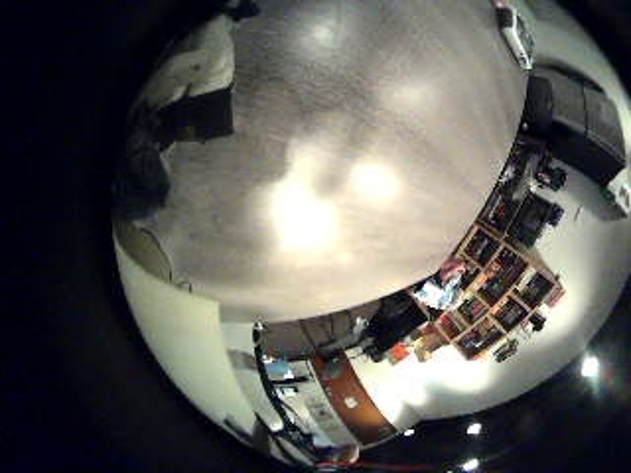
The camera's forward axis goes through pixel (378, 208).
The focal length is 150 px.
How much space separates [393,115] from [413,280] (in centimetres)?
38.3

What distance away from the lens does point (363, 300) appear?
296 mm

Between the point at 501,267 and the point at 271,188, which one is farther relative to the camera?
the point at 501,267

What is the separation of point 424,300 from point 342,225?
131.4 centimetres

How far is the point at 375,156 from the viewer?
149mm

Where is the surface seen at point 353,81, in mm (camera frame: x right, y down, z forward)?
(-21, -109, 102)

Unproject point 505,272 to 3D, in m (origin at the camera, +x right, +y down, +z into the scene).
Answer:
(1.500, 0.763, 1.304)

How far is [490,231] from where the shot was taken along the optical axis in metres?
1.446

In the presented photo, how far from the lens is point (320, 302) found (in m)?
0.226

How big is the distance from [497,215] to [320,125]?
2068 millimetres

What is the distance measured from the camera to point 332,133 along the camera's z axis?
0.117 meters

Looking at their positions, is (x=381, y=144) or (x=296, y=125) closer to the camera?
(x=296, y=125)

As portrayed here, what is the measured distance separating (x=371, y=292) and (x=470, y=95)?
406 millimetres

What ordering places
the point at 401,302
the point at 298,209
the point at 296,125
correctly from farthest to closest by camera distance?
the point at 401,302 → the point at 298,209 → the point at 296,125

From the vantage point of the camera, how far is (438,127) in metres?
0.169

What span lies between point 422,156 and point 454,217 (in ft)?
0.635

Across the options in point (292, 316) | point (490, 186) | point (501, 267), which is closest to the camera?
point (292, 316)

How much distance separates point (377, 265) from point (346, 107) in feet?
0.760

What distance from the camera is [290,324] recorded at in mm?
1451

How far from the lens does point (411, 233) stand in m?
0.249

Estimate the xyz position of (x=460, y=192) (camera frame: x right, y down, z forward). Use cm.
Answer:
(16.3, -3.2, 27.1)

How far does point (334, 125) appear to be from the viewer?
0.115 meters

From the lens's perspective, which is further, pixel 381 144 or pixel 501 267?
pixel 501 267
